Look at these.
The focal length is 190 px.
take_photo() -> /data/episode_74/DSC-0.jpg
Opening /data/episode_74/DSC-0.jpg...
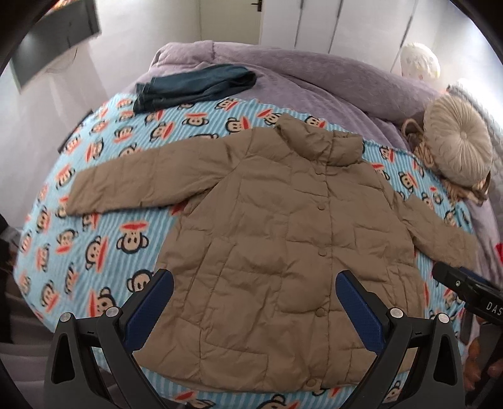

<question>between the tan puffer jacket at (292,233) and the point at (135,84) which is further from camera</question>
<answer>As for the tan puffer jacket at (292,233) and the point at (135,84), the farther away is the point at (135,84).</answer>
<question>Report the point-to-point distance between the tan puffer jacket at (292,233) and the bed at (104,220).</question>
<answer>Measured point to point, the tan puffer jacket at (292,233) and the bed at (104,220) are 39.3 centimetres apart.</answer>
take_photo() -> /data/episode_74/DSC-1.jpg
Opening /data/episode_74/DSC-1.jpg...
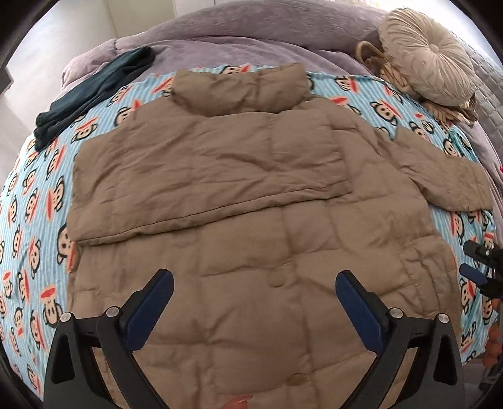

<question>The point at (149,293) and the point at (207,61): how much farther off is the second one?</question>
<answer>From the camera, the point at (207,61) is more distant than the point at (149,293) by 31.2 centimetres.</answer>
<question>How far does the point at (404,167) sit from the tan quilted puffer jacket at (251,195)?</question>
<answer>The distance from the tan quilted puffer jacket at (251,195) to the point at (404,167) is 28.4 centimetres.</answer>
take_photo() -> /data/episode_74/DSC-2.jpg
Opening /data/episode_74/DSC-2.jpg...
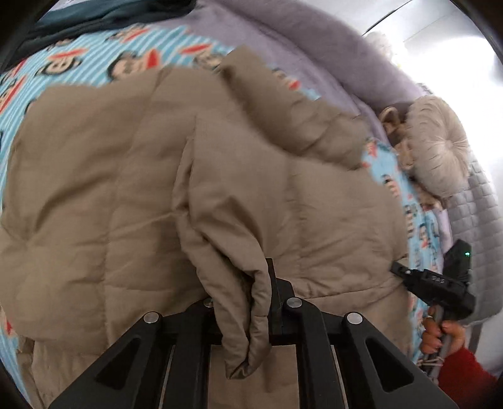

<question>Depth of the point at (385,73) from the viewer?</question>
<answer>From the viewpoint of this photo, the point at (385,73) is 40.3 centimetres away.</answer>
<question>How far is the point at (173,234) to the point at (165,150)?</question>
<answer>The direct distance between the point at (173,234) and the point at (165,150) works out to 6.2 centimetres.</answer>
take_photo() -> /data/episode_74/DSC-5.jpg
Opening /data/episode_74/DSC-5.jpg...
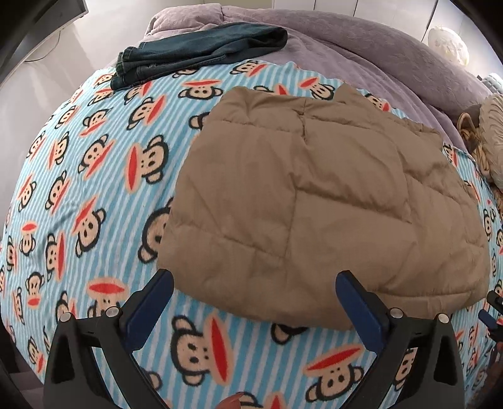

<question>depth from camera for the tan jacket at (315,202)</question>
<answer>The tan jacket at (315,202) lies at roughly 15.3 centimetres from the camera.</answer>
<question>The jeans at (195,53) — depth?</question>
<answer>The jeans at (195,53) lie at roughly 31.6 centimetres from the camera.</answer>
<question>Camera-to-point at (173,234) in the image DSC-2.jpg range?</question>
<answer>The point at (173,234) in the image DSC-2.jpg appears at a camera distance of 11.7 centimetres.</answer>
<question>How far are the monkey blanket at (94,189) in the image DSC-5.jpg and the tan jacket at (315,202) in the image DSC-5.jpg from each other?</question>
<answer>Measured point to point, the monkey blanket at (94,189) in the image DSC-5.jpg and the tan jacket at (315,202) in the image DSC-5.jpg are 29.0 centimetres apart.</answer>
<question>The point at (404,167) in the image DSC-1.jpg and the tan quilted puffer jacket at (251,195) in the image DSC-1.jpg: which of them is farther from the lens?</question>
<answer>Of the point at (404,167) in the image DSC-1.jpg and the tan quilted puffer jacket at (251,195) in the image DSC-1.jpg, the one farther from the camera is the point at (404,167) in the image DSC-1.jpg.</answer>
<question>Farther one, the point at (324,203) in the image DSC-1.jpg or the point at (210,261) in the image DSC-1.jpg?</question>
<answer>Of the point at (324,203) in the image DSC-1.jpg and the point at (210,261) in the image DSC-1.jpg, the one sitting further away is the point at (324,203) in the image DSC-1.jpg.</answer>
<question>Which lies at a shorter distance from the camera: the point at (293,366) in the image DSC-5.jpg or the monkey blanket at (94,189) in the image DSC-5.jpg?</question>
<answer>Between the monkey blanket at (94,189) in the image DSC-5.jpg and the point at (293,366) in the image DSC-5.jpg, the nearer to the camera turns out to be the point at (293,366) in the image DSC-5.jpg.</answer>
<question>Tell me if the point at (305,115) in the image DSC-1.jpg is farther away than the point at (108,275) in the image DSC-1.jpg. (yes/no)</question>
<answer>yes</answer>
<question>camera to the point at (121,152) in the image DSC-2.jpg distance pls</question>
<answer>The z-distance from the camera to the point at (121,152) in the image DSC-2.jpg is 11.6 centimetres.</answer>
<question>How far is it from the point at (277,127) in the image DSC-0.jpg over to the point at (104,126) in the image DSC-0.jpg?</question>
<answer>From the point at (277,127) in the image DSC-0.jpg to the point at (104,126) in the image DSC-0.jpg it is 54.9 centimetres.</answer>
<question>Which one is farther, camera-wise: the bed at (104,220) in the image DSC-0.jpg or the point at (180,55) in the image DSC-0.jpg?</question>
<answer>Given the bed at (104,220) in the image DSC-0.jpg and the point at (180,55) in the image DSC-0.jpg, the farther one from the lens is the point at (180,55) in the image DSC-0.jpg.</answer>
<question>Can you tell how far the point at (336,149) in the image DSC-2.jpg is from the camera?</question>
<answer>Relative to the camera, the point at (336,149) in the image DSC-2.jpg sits at a depth of 21.5 centimetres.</answer>
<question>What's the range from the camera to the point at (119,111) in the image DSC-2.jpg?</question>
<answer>Looking through the camera, the point at (119,111) in the image DSC-2.jpg is about 11.0 centimetres away.</answer>
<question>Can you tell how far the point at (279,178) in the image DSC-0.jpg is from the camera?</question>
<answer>The depth of the point at (279,178) in the image DSC-0.jpg is 38.9 centimetres.</answer>
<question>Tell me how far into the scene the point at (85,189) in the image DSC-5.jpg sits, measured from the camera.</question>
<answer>Relative to the camera, the point at (85,189) in the image DSC-5.jpg sits at a depth of 21.4 centimetres.</answer>
